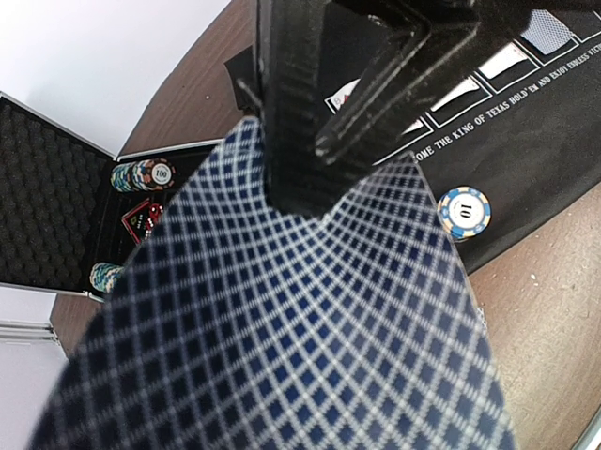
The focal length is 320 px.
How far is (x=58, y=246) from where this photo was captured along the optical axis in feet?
1.052

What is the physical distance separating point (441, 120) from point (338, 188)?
9.83 inches

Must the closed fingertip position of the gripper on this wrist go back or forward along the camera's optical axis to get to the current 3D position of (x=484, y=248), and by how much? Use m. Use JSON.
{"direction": "forward", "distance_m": 0.138}

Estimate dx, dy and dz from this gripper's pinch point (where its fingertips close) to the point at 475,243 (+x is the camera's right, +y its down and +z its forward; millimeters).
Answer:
(136, -45, 142)

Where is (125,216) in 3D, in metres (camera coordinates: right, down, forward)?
(-0.254, -0.025, 0.385)

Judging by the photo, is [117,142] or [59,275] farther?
[117,142]

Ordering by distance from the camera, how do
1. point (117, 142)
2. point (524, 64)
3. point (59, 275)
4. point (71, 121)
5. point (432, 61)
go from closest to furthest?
point (432, 61) → point (524, 64) → point (59, 275) → point (71, 121) → point (117, 142)

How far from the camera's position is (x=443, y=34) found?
60mm

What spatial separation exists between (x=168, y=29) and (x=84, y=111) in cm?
18.9

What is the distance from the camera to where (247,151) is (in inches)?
2.76

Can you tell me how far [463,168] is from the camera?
25.5cm

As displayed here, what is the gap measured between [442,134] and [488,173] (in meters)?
0.057

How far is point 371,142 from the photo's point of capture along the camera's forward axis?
0.069 meters

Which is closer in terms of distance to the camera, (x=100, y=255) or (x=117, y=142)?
(x=100, y=255)

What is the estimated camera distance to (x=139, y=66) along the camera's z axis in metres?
0.406

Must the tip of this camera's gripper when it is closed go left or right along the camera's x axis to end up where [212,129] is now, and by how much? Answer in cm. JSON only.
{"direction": "left", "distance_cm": 12.5}

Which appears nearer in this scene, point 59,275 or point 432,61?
point 432,61

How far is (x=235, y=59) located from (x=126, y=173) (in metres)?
0.210

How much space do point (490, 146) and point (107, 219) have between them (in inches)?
18.33

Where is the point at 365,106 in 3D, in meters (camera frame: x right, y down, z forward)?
(0.013, -0.030, 0.070)

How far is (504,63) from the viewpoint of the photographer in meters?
0.257

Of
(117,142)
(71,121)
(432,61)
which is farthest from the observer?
(117,142)

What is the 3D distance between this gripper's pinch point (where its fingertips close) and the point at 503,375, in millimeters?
205

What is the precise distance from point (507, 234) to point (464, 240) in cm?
3.9

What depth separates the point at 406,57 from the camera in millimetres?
67

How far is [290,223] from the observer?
2.90 inches

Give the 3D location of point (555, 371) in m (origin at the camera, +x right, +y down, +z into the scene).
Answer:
(0.205, 0.115, 0.190)
